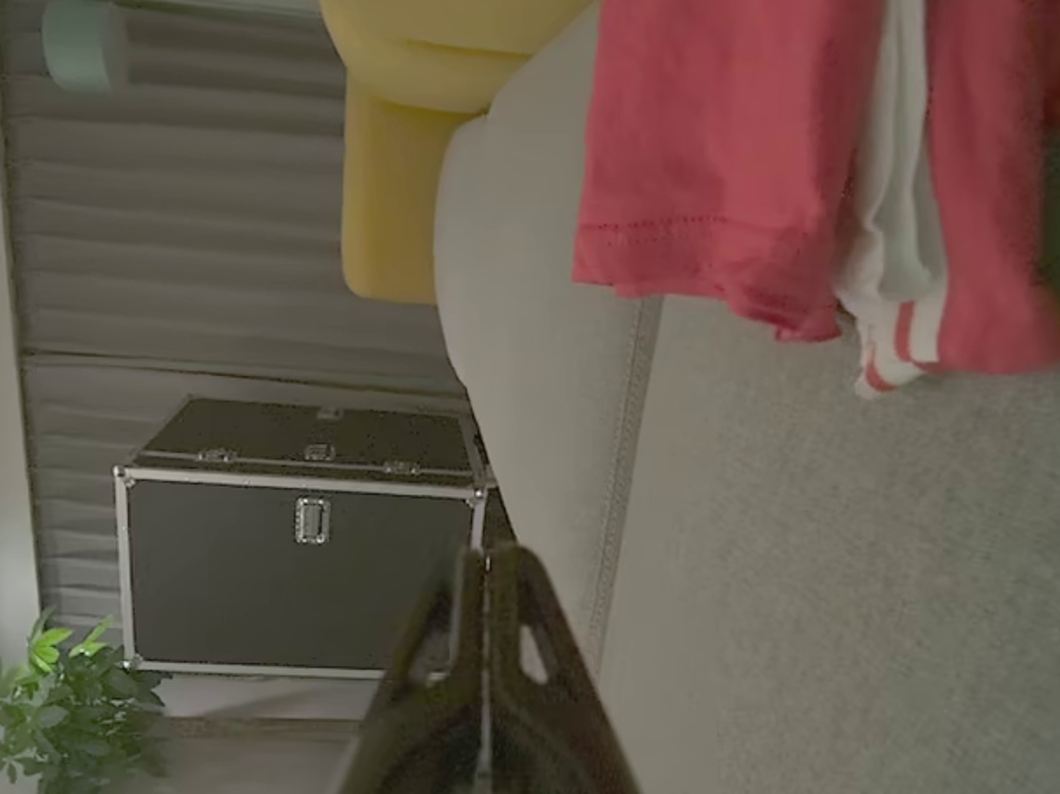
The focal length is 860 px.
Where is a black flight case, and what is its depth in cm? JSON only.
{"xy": [305, 562], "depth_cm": 279.4}
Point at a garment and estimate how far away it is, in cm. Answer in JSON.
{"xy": [775, 69], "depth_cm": 17.5}
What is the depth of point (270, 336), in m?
3.622
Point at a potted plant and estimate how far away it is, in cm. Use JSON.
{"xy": [76, 719], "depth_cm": 323.7}
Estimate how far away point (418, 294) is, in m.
2.780
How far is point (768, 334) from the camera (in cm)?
25.9
